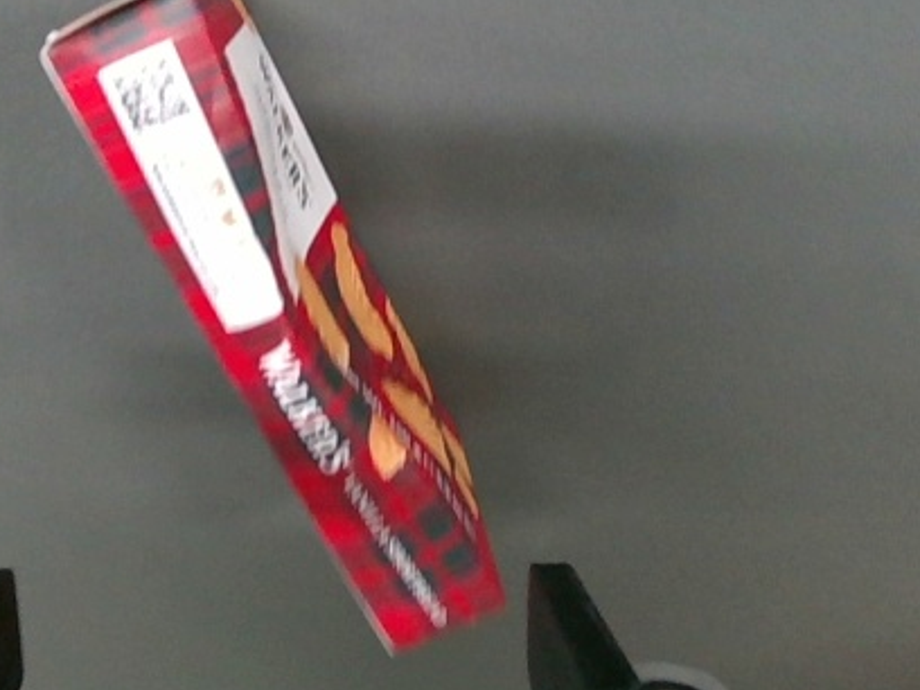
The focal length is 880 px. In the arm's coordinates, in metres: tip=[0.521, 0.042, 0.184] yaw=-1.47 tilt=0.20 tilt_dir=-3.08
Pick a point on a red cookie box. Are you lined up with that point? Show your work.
Red cookie box: at (280, 337)
Spot straight below the gripper: (286, 380)
Offset right in the picture ≈ -0.002 m
Offset up in the picture ≈ 0.013 m
Picture right, in the arm's axes = (cos(yaw), sin(yaw)) = (cos(-1.47), sin(-1.47)) = (0.101, -0.995)
Picture up, in the arm's axes = (-sin(yaw), cos(yaw)) = (0.995, 0.101)
Move = offset right × picture right + offset up × picture up = -0.002 × (0.101, -0.995) + 0.013 × (0.995, 0.101) = (0.013, 0.003) m
Target = tip + move = (0.521, 0.042) + (0.013, 0.003) = (0.534, 0.045) m
Distance to move = √(0.013² + 0.003²) = 0.013 m
Lined up (within 0.02 m)? 0.013 < 0.02, so yes
